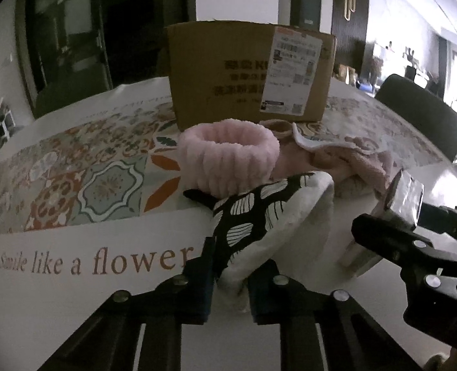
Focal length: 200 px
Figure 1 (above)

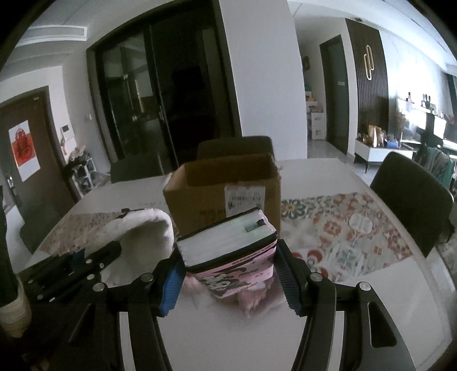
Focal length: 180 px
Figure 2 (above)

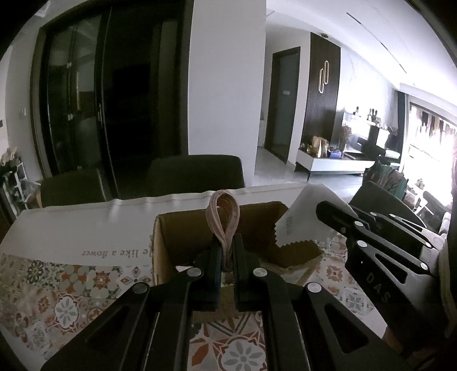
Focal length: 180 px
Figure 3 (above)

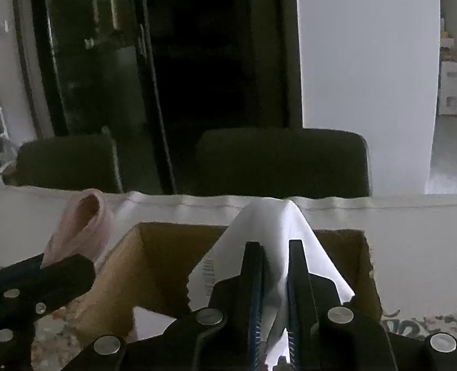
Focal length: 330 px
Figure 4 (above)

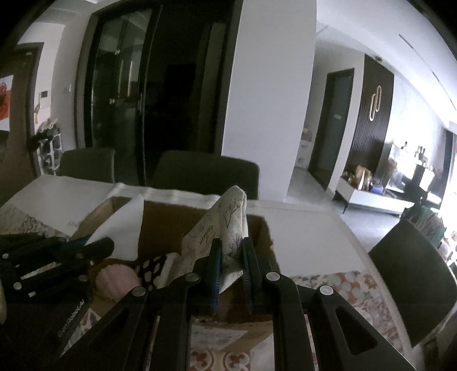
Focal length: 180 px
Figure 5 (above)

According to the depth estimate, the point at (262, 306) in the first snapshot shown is 7 centimeters from the camera.
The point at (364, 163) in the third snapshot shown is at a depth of 249 centimeters.
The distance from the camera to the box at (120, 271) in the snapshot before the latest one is 31 centimeters.
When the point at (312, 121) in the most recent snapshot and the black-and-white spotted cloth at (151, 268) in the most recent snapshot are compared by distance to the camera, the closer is the black-and-white spotted cloth at (151, 268) in the most recent snapshot.
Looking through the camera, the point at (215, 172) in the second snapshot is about 46 centimeters away.
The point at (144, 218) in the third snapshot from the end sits 49 centimeters from the camera.
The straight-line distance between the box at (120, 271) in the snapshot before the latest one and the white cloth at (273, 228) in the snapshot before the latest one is 24 centimeters.
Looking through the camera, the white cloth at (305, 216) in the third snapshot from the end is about 15 centimeters away.
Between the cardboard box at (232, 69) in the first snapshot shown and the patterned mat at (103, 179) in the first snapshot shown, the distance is 21 centimeters.
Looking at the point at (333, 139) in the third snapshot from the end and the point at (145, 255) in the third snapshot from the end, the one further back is the point at (333, 139) in the third snapshot from the end.
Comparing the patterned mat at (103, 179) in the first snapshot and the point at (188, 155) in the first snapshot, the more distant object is the patterned mat at (103, 179) in the first snapshot.
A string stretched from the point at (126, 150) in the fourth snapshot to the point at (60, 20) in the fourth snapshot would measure 87 centimeters.
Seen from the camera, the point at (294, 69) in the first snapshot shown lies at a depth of 23 centimeters.
